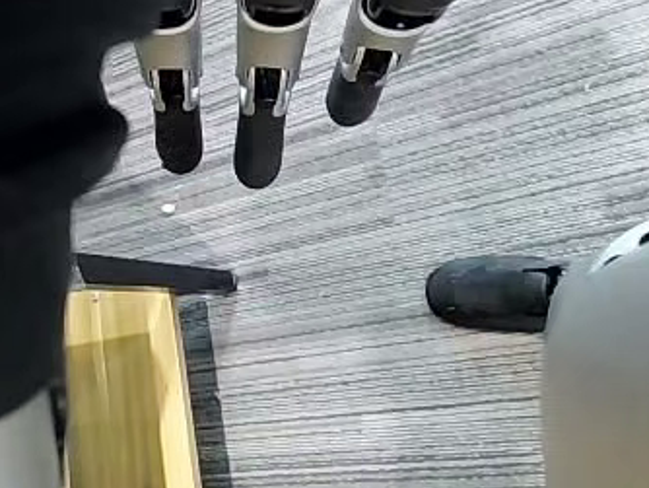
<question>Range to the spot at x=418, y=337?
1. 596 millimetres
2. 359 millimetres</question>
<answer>1.</answer>
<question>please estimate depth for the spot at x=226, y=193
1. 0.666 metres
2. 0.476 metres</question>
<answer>1.</answer>
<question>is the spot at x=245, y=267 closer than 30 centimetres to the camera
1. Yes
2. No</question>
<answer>2.</answer>
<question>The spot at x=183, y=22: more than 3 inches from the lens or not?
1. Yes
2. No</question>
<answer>1.</answer>
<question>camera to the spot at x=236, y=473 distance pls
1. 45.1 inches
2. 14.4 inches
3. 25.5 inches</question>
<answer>3.</answer>
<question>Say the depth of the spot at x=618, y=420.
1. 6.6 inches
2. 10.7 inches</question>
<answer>1.</answer>
